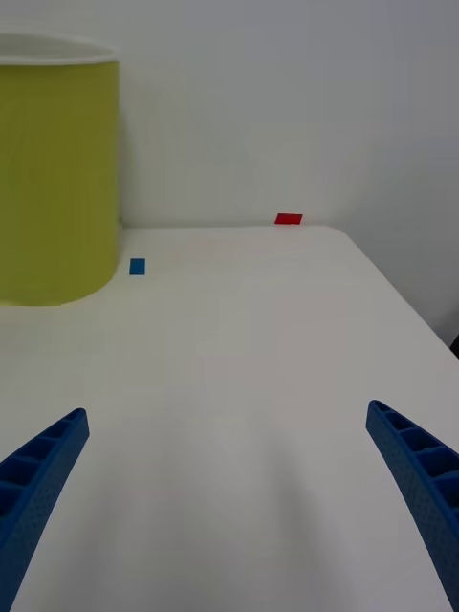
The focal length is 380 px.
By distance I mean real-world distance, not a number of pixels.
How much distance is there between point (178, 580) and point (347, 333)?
287mm

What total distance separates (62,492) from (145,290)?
0.780 feet

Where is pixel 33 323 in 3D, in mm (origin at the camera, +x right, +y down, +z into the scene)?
(-198, 17, 381)

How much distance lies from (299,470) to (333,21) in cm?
48.6

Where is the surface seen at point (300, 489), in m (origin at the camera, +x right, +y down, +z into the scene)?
(0.054, 0.135, 0.275)

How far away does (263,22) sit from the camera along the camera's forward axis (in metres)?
0.42

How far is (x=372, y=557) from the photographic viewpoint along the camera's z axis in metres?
0.24

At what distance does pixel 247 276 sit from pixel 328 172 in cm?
22.0

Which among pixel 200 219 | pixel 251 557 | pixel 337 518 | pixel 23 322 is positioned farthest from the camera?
pixel 200 219

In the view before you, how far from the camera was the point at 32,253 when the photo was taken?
0.36 m

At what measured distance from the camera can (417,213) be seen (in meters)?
0.64

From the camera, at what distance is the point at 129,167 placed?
1.634ft

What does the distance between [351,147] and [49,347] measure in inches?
18.88

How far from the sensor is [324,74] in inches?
18.46

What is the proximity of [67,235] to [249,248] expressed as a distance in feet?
0.84

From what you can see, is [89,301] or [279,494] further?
[89,301]

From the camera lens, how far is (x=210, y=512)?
0.843ft

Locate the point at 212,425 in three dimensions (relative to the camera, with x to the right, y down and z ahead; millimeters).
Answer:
(-13, 98, 311)

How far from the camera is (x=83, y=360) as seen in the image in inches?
13.75

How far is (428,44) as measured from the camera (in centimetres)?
46.6

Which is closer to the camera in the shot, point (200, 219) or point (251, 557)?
point (251, 557)

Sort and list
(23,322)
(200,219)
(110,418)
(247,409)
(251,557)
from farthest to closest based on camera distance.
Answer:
(200,219) → (23,322) → (247,409) → (110,418) → (251,557)

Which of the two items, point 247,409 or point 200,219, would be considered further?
point 200,219
